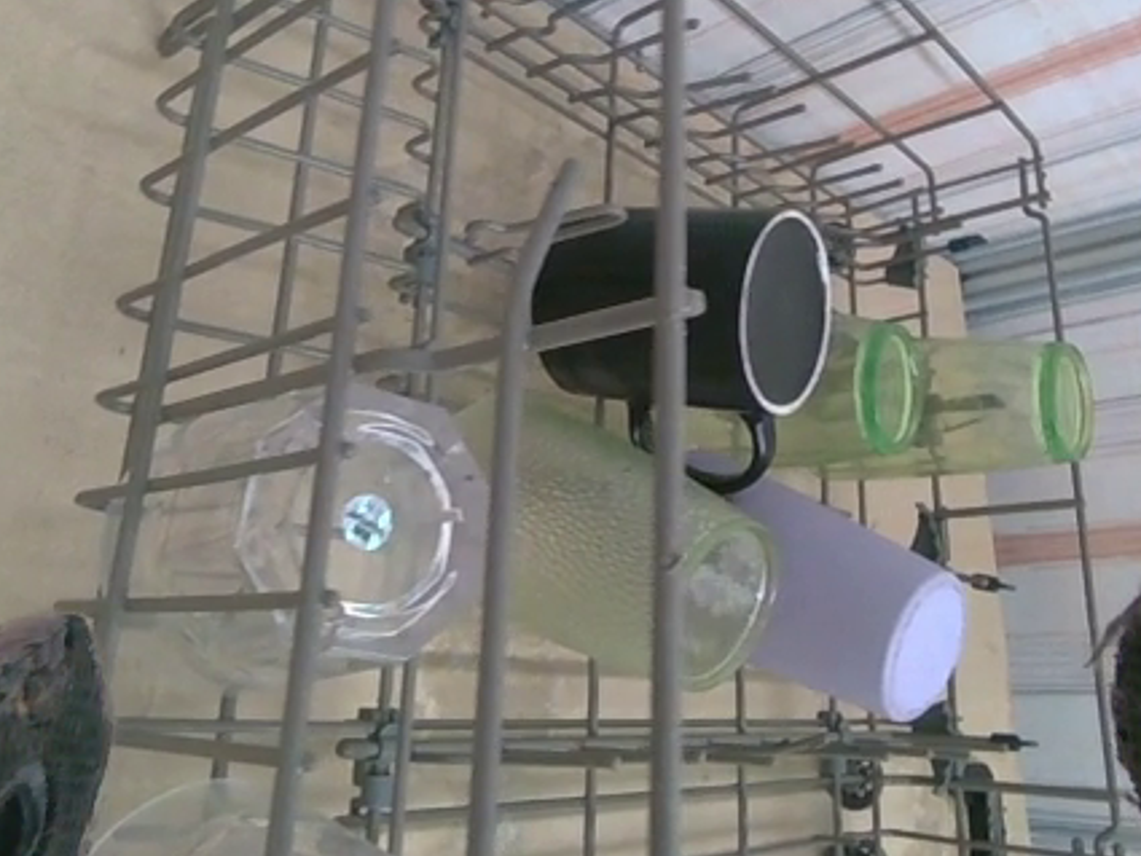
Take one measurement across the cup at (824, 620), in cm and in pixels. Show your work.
Actual size ≈ 6.6 cm
Endpoints: (796, 680), (868, 530)
Size in pixels = √((868 - 796)² + (680 - 530)²) = 166 px
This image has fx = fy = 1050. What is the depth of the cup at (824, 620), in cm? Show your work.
Depth = focal length × actual size / size in pixels = 1050 × 6.6 / 166 = 41.7 cm
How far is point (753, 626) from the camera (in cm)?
34.7
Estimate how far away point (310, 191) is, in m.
0.41
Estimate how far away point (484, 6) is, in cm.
51.9
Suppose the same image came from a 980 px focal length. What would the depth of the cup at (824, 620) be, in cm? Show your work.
Depth = focal length × actual size / size in pixels = 980 × 6.6 / 166 = 39.0 cm
